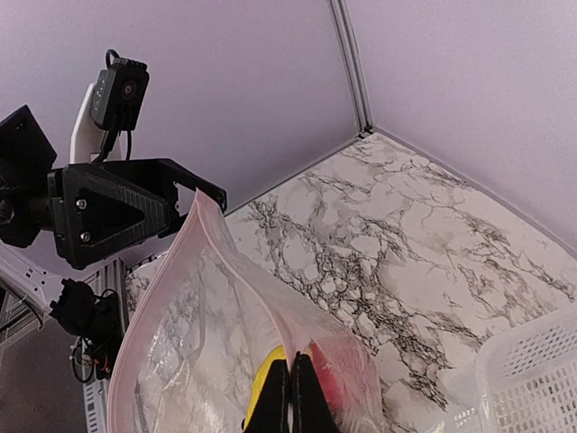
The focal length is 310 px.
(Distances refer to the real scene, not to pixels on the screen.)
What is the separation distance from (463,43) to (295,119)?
422 millimetres

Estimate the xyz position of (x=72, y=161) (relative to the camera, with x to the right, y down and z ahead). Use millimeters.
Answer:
(-155, -40, 194)

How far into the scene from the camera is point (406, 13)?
1.521 ft

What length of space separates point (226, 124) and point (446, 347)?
1.932ft

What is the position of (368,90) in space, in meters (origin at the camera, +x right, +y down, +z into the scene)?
(0.219, -0.309, 0.718)

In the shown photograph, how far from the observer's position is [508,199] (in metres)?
0.467

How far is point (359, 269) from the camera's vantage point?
479mm

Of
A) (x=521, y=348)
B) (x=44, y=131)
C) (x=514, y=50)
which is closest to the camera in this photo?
(x=521, y=348)

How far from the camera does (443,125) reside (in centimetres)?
54.7

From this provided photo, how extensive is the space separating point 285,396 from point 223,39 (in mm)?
644

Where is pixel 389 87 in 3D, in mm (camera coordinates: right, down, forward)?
(246, -288, 638)

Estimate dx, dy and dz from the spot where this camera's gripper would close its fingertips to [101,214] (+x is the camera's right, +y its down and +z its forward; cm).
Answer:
(-11.7, -5.2, 8.5)

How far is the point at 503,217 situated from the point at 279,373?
1.741ft

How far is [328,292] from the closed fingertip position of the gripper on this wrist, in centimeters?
38.6

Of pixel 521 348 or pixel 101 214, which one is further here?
pixel 521 348

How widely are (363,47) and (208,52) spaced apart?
1.154ft

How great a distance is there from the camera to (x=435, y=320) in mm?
375

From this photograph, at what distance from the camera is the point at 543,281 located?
1.115 feet

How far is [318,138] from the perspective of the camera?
0.770 m

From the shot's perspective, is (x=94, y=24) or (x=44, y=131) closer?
(x=94, y=24)

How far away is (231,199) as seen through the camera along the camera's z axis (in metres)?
0.749

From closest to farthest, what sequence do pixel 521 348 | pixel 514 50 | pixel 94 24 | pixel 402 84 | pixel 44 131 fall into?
pixel 521 348 → pixel 514 50 → pixel 94 24 → pixel 44 131 → pixel 402 84

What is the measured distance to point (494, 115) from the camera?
16.40 inches

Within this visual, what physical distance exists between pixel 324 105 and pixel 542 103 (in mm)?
506

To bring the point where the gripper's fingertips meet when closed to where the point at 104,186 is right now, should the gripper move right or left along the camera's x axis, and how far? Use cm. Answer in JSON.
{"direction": "left", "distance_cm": 10.5}

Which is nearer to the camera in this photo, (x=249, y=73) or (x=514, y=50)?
(x=514, y=50)

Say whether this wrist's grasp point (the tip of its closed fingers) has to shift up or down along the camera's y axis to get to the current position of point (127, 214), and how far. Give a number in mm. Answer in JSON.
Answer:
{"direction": "up", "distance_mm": 52}
